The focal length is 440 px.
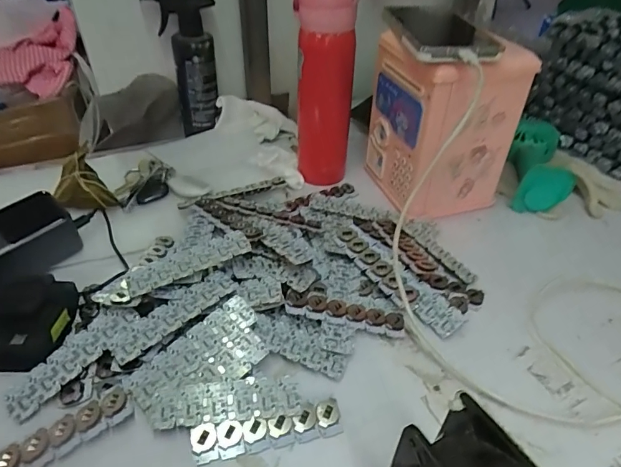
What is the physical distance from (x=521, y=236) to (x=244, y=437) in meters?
0.380

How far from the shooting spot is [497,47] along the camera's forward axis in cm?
40.7

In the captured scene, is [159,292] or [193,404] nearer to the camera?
[193,404]

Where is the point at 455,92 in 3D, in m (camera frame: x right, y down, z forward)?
(0.142, -0.137, 0.433)

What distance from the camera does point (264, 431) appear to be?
12.59 inches

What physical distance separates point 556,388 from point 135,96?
1.908ft

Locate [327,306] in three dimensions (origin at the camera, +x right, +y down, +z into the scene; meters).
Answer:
(0.015, 0.065, 0.394)

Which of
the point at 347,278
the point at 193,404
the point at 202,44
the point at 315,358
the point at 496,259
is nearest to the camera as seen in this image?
the point at 193,404

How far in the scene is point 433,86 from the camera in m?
0.419

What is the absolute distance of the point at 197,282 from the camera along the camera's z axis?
38.5 cm

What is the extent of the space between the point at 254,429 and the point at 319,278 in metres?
0.160

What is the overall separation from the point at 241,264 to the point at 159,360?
0.110 meters

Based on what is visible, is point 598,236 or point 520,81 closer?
point 520,81

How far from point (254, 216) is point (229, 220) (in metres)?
0.028

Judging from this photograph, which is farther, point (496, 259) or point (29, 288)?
point (496, 259)

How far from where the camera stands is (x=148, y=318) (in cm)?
36.4

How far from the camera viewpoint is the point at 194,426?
12.49 inches

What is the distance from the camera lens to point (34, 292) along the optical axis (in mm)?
367

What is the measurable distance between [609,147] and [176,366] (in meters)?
0.634

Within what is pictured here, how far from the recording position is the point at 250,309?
1.227 ft

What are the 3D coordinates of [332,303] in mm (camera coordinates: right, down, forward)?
(19, 63, 399)

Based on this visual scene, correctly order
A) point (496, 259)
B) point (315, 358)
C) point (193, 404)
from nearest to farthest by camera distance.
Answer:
1. point (193, 404)
2. point (315, 358)
3. point (496, 259)

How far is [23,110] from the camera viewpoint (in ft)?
1.976
